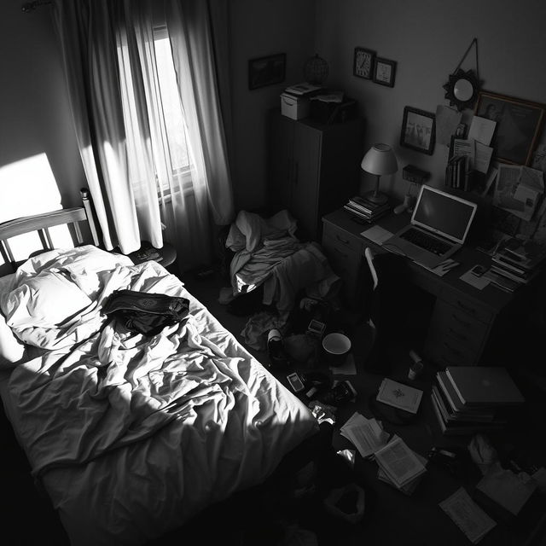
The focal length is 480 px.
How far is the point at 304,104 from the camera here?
367cm

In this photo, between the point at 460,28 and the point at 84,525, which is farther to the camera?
the point at 460,28

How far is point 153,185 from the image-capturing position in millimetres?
3352

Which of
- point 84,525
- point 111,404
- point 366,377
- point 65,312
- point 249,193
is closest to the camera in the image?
point 84,525

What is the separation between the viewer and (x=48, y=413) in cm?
228

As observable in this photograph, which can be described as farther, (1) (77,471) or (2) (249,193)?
(2) (249,193)

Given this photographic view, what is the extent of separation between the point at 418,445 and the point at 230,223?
2.18m

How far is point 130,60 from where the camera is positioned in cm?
294

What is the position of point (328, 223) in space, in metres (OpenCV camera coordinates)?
(0.42, -0.37, 3.58)

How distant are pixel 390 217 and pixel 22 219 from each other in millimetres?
2520

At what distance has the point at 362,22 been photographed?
3484 millimetres

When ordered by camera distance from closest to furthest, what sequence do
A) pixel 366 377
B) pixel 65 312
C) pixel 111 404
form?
pixel 111 404 → pixel 65 312 → pixel 366 377

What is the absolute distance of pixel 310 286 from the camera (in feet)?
12.0

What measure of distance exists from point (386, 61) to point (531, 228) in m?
1.53

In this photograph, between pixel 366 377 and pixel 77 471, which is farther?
pixel 366 377

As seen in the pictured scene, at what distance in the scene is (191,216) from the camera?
387 centimetres

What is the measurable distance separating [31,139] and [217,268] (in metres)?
1.79

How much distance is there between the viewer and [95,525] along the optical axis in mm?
1884

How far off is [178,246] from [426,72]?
2.26 meters

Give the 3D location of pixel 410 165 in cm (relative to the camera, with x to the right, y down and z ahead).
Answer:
(104, -81, 361)

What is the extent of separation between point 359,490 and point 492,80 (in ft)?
8.26

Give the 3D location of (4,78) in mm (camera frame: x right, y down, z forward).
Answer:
(-1480, -1075, 2631)

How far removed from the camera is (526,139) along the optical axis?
286 cm
